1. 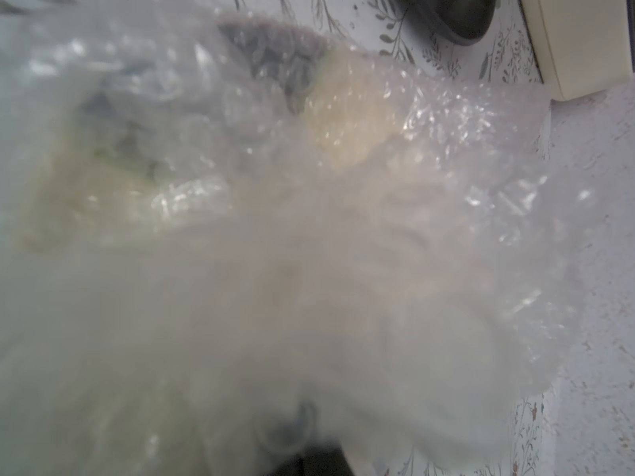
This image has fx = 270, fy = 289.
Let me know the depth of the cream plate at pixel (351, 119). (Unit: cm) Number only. 12.6
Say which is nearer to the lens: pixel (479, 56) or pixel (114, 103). pixel (114, 103)
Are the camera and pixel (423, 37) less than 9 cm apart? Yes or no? no
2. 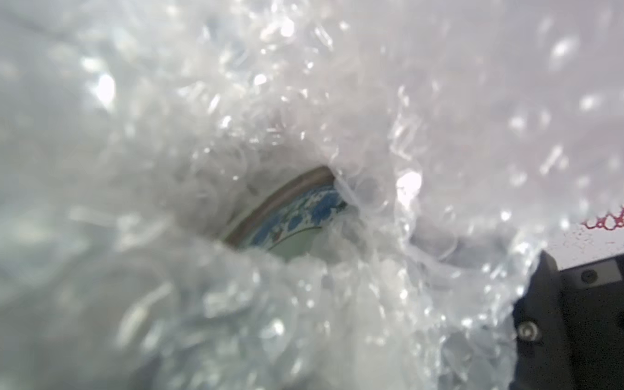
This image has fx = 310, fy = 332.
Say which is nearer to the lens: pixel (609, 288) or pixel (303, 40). pixel (303, 40)
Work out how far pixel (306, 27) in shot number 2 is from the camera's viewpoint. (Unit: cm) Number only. 7.3
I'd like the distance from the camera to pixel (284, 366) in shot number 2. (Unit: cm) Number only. 7.7
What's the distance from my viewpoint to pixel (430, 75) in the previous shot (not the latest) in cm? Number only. 17.8
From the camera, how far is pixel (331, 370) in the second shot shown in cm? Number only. 8.3
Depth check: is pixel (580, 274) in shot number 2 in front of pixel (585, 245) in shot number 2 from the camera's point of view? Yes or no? yes
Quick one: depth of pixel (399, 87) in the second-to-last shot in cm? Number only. 15.3
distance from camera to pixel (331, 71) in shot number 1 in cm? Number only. 12.0
